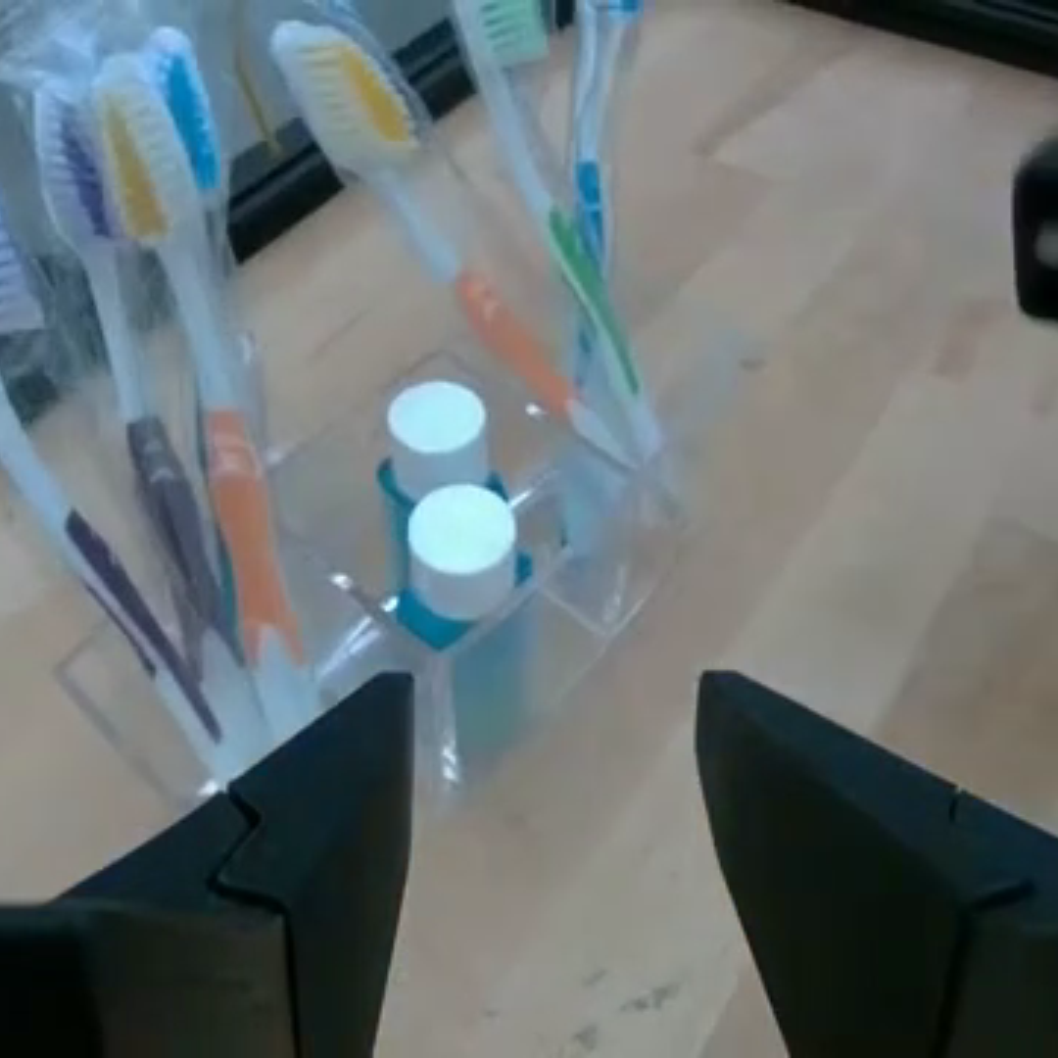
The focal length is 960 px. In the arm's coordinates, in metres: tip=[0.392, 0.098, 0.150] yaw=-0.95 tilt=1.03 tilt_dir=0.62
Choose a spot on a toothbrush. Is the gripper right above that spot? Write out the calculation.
Toothbrush: pixel (354, 107)
Going straight down, the gripper lands at: (508, 1016)
Gap right in the image ≈ -0.031 m
Gap up in the image ≈ 0.119 m
Image right, in the arm's axes = (cos(yaw), sin(yaw)) = (cos(-0.95), sin(-0.95)) = (0.582, -0.813)
Image up, in the arm's axes = (-sin(yaw), cos(yaw)) = (0.813, 0.582)
Move = gap right × image right + gap up × image up = -0.031 × (0.582, -0.813) + 0.119 × (0.813, 0.582) = (0.079, 0.094) m
Target = tip + move = (0.392, 0.098) + (0.079, 0.094) = (0.471, 0.192) m
Length of the move = √(0.079² + 0.094²) = 0.123 m
Lined up (within 0.02 m)? 0.123 ≥ 0.02, so no
